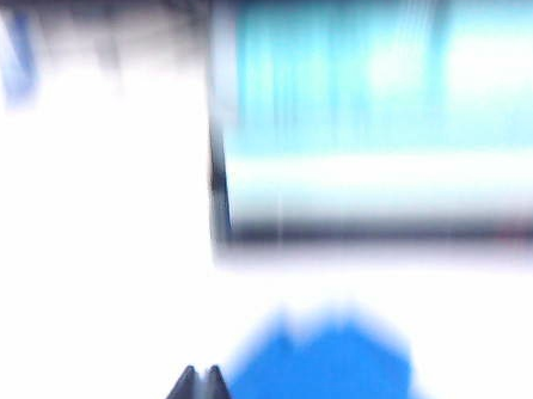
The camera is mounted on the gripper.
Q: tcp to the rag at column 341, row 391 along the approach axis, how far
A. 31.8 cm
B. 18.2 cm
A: B.
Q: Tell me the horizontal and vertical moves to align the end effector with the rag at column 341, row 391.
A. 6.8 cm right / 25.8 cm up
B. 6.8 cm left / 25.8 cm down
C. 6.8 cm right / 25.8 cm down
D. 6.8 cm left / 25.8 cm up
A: C.
